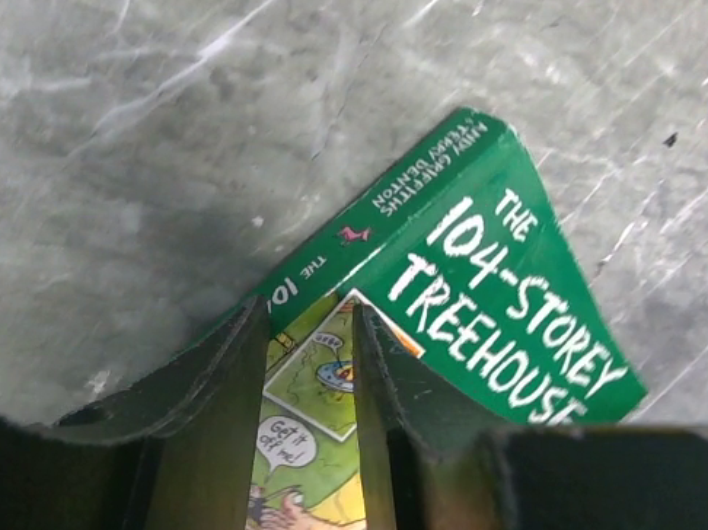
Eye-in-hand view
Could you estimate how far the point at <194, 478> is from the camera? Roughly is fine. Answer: roughly 7 centimetres
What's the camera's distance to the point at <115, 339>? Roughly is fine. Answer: roughly 15 centimetres
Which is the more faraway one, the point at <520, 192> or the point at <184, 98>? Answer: the point at <520, 192>
